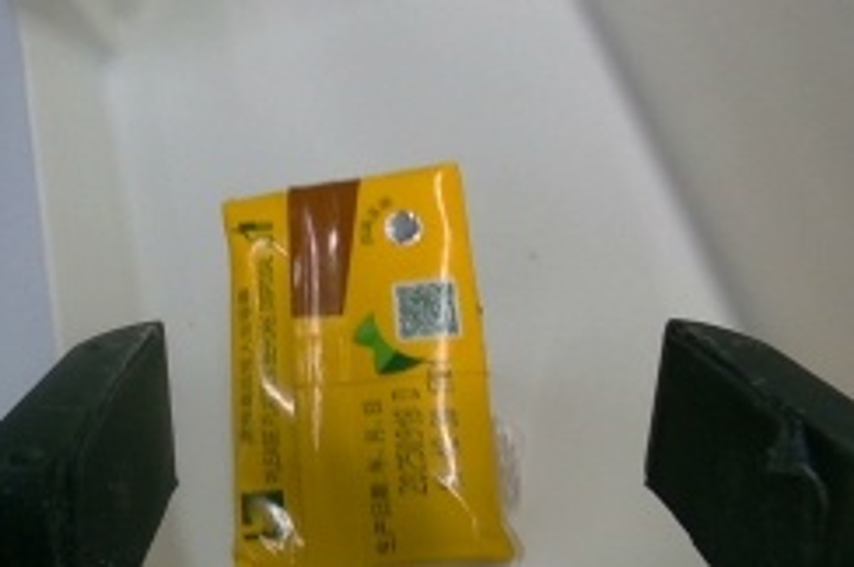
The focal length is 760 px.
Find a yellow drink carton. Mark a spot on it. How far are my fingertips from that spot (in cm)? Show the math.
Where the fingertips would meet: pixel (429, 393), depth: about 11.2 cm
Yellow drink carton: pixel (369, 390), depth: about 11.2 cm
Forward = object depth - fingertip depth = 11.2 - 11.2 = 0.0 cm
Right of the fingertips: about -0.9 cm
Down from the fingertips: about -0.1 cm
Distance = sqrt(forward^2 + right^2 + down^2) = sqrt(0.0^2 + (-0.9)^2 + (-0.1)^2) = 0.9 cm
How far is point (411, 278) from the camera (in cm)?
11.7
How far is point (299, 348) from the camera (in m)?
0.116
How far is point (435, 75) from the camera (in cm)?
26.1
